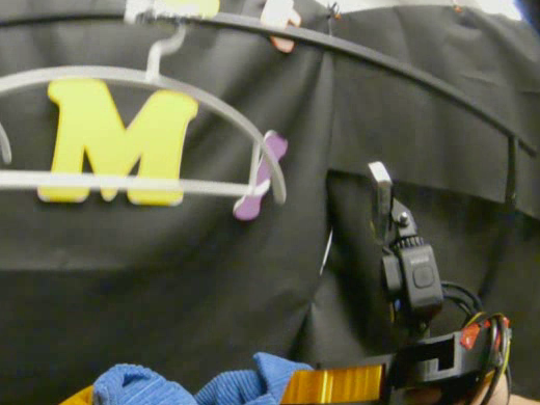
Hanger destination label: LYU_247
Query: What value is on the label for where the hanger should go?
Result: LYU_247
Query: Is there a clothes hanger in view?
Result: Yes, there is.
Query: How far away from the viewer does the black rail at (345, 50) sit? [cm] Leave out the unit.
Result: 27.0
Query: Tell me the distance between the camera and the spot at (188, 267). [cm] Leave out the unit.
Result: 80.0
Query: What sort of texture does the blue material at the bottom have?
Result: The blue material has a ribbed texture with fine raised lines.
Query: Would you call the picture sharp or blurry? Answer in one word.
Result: Blurry
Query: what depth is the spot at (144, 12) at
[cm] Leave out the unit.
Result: 21.6
